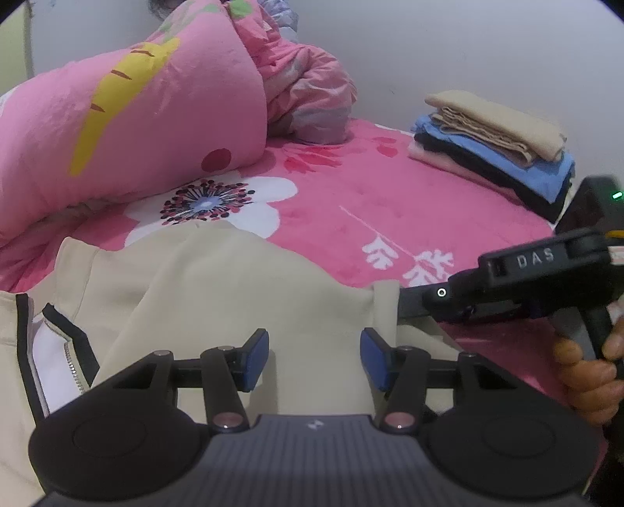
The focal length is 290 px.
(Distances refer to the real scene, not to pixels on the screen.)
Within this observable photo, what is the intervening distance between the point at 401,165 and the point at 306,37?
148.1cm

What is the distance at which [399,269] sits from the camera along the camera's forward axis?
26.7cm

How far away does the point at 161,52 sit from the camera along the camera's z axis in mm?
240

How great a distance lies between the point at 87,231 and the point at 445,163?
56.8 centimetres

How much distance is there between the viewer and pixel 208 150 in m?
0.370

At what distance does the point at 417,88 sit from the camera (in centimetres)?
111.2

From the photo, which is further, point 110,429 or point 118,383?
point 118,383

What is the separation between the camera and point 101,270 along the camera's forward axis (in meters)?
0.238

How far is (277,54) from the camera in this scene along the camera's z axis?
0.421 meters

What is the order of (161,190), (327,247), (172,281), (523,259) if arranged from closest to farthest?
(523,259) → (172,281) → (327,247) → (161,190)

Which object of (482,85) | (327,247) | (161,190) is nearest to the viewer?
(327,247)

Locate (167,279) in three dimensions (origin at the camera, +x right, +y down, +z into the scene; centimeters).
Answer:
(-10.9, 0.8, 19.7)

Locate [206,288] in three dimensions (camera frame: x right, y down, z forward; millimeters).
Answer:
(-77, 14, 197)

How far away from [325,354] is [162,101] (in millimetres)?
325

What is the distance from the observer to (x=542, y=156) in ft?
1.001

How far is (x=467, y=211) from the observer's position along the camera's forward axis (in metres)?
0.345

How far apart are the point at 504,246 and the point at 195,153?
412 mm

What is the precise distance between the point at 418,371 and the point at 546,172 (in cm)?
42.2

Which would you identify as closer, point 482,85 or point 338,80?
point 338,80

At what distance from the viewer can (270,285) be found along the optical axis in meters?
0.191

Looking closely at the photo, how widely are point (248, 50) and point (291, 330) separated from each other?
0.458 meters

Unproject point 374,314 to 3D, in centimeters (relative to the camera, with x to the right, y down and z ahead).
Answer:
(3.6, 2.7, 17.0)

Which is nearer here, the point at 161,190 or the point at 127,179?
the point at 127,179
